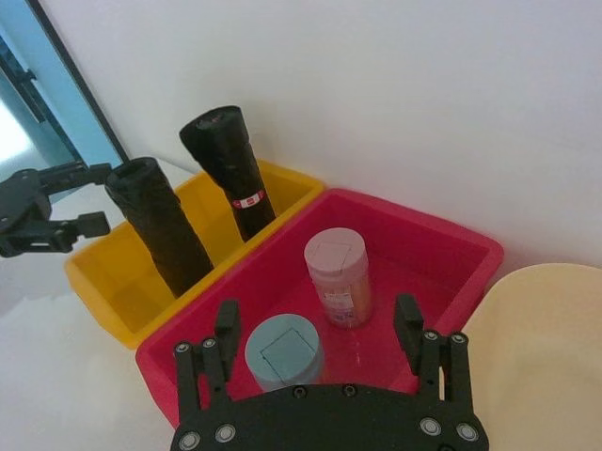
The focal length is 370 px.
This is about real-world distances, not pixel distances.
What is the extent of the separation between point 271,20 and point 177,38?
170 mm

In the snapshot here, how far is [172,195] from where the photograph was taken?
1.076ft

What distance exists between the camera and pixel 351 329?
0.328 m

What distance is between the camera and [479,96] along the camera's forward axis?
0.776 ft

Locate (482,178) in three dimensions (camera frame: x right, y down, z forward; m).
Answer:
(0.133, -0.035, 0.271)

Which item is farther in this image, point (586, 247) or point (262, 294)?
point (262, 294)

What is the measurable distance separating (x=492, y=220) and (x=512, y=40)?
0.132 m

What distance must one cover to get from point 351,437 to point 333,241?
8.40 inches

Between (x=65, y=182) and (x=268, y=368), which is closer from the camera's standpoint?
(x=268, y=368)

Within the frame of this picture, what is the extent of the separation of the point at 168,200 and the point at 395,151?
20.0 cm

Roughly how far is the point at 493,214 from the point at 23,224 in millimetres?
353

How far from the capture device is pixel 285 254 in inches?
13.98

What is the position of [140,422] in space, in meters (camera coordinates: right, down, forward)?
(-0.139, 0.169, 0.315)

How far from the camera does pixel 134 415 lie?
1.052 ft

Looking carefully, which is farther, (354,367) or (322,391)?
(354,367)

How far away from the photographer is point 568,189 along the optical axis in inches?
9.14

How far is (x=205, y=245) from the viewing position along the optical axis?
1.538ft

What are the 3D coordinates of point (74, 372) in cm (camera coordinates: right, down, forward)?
(-22.9, 14.8, 36.8)

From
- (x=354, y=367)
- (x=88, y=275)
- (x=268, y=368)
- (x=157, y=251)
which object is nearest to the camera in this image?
(x=268, y=368)

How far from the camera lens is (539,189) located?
0.806ft

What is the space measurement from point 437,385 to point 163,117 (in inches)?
22.87

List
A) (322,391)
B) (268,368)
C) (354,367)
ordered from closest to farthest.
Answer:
(322,391) → (268,368) → (354,367)

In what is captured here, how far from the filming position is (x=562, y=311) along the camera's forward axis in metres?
0.257
